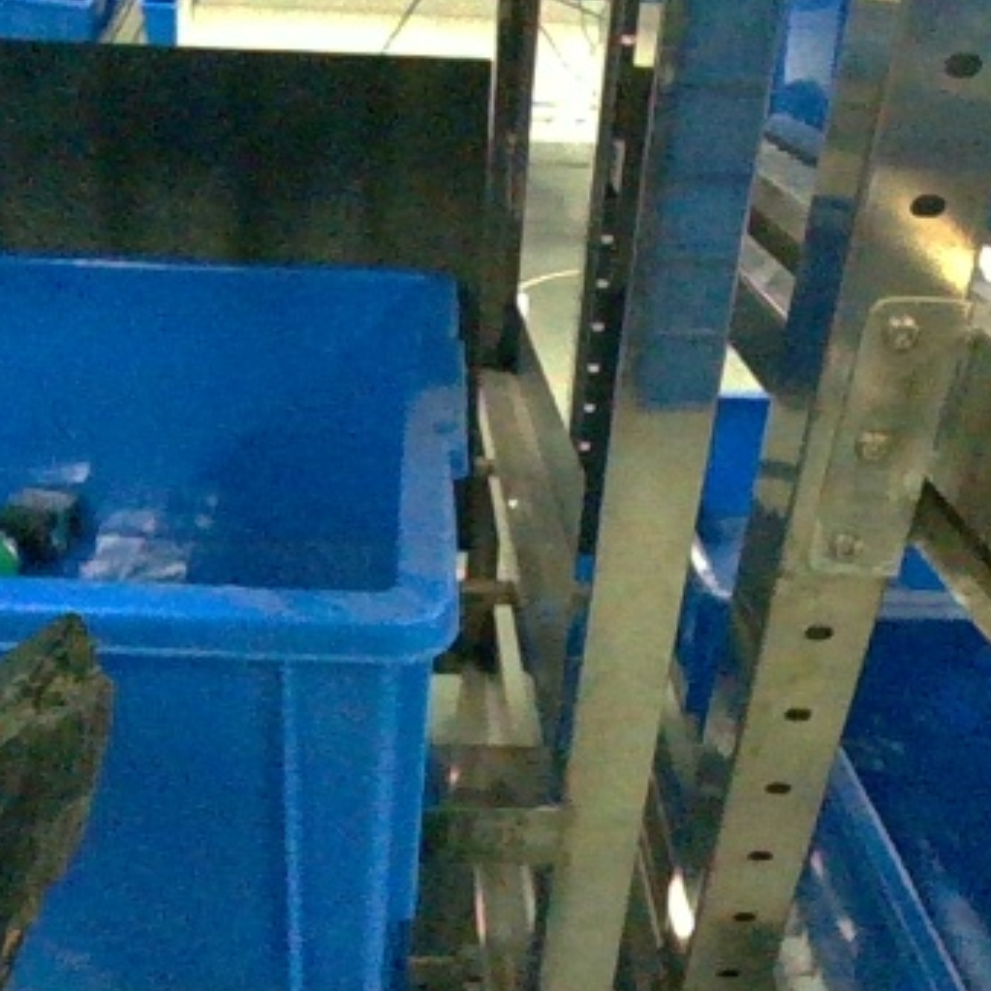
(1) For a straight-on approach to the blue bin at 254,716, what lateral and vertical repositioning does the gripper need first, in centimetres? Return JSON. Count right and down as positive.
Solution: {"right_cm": -7.9, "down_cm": 18.0}
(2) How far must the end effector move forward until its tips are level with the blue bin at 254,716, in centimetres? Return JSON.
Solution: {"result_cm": 16.5}
